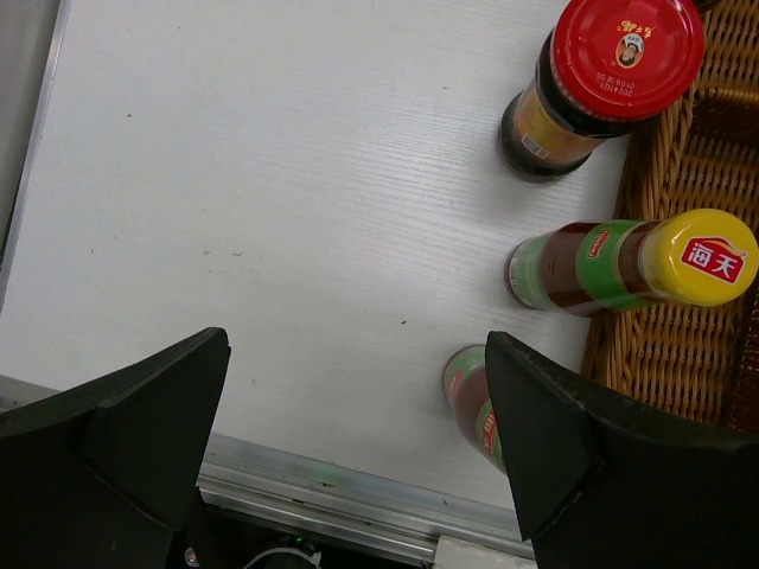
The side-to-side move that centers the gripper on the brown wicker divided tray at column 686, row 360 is 0.23 m right.
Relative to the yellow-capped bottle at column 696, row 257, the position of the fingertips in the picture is lower.
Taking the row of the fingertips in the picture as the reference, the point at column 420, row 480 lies below it.
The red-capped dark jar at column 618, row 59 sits 0.18 m from the gripper's fingertips.
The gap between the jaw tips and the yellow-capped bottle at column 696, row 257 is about 0.12 m.
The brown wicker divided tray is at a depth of 0.33 m.
